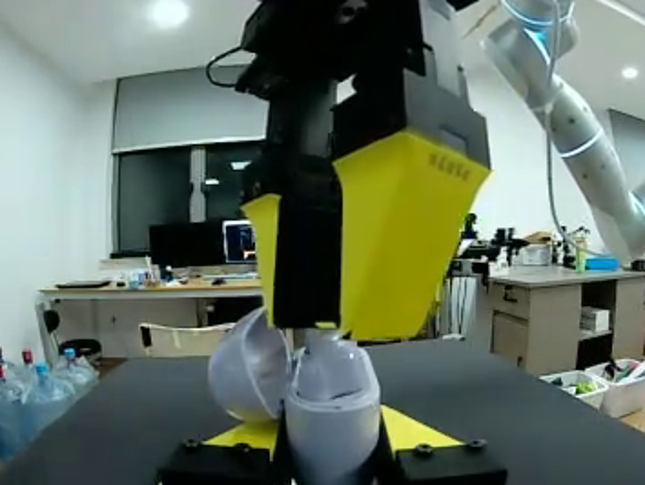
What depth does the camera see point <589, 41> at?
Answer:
approx. 2109 mm
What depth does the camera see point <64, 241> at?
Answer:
approx. 2427 mm
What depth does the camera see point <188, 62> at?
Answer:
approx. 2725 mm
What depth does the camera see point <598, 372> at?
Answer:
approx. 1457 mm
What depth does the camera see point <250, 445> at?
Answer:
approx. 84 mm
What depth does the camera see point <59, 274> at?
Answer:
approx. 2317 mm
